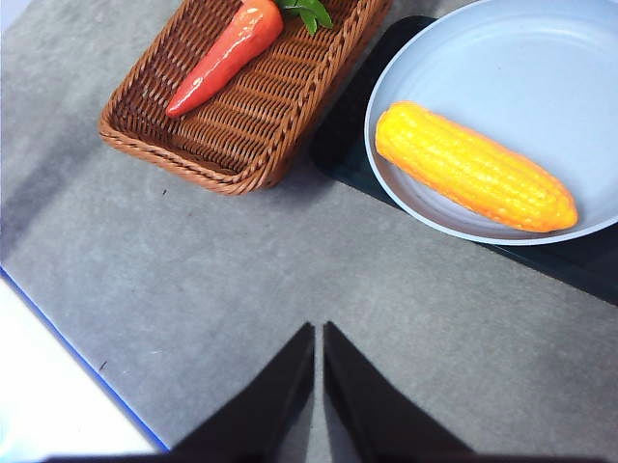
Prompt: To get the plate located at [522, 71] over to the long red pepper, would it have to go right or left in the image?
Response: left

Prompt: Toward the plate located at [522, 71]: must the basket located at [233, 145] shift left or right in the frame?
Response: right

Prompt: Does the width of the corn fall short of 2 centimetres? Yes or no?
Response: No.

